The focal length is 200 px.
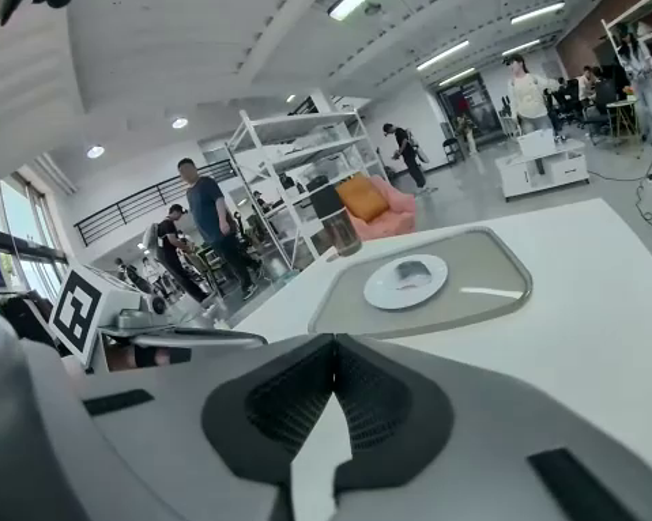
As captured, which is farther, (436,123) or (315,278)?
(436,123)

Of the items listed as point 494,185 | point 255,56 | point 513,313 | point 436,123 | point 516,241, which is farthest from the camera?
point 436,123

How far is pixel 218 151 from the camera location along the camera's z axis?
7400 millimetres

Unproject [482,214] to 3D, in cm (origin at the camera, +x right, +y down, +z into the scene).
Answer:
(176.9, -47.9, 192.4)

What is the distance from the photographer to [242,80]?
2.057 m

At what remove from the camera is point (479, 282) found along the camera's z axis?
268 mm

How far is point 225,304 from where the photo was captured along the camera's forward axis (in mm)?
2724

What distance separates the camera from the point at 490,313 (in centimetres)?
21.7

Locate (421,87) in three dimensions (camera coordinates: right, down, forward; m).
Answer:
(2.570, -4.625, 4.061)

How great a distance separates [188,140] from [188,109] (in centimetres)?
179.6

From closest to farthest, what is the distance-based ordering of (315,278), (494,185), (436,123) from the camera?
(315,278) < (494,185) < (436,123)

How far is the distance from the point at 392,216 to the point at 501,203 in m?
1.405

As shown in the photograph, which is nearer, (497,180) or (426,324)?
(426,324)

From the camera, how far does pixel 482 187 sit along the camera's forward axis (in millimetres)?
2520

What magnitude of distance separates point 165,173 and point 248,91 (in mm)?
6056

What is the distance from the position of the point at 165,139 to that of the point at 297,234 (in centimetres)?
758.3

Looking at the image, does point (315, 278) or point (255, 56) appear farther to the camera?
point (255, 56)

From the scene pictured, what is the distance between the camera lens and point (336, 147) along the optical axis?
2.582 metres

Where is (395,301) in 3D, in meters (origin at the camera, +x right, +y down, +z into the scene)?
(0.114, 0.069, 0.330)

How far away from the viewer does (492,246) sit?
0.313 metres

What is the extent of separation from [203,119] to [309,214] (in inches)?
289.70

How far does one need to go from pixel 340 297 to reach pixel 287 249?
7.014 feet

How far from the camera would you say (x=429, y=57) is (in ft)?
10.097
